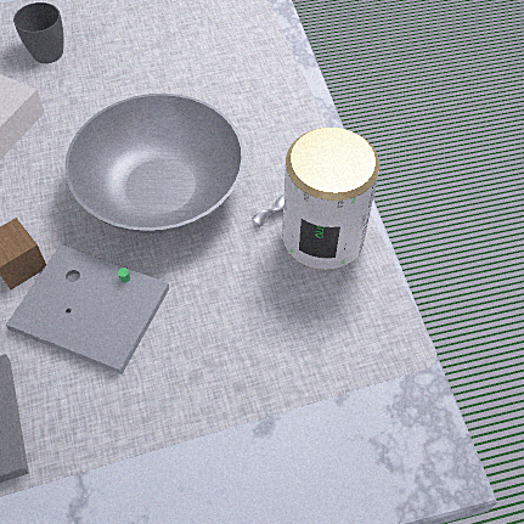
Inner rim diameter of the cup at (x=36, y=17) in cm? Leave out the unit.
4

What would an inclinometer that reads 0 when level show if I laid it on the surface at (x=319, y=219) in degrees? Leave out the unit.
90

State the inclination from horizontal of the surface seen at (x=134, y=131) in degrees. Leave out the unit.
46

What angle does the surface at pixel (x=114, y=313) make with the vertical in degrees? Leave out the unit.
90

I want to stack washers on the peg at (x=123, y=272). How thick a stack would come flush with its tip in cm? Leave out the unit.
1

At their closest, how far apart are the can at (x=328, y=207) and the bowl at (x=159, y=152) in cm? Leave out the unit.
4

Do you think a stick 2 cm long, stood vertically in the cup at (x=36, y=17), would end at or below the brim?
Yes

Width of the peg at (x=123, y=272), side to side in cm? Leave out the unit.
1

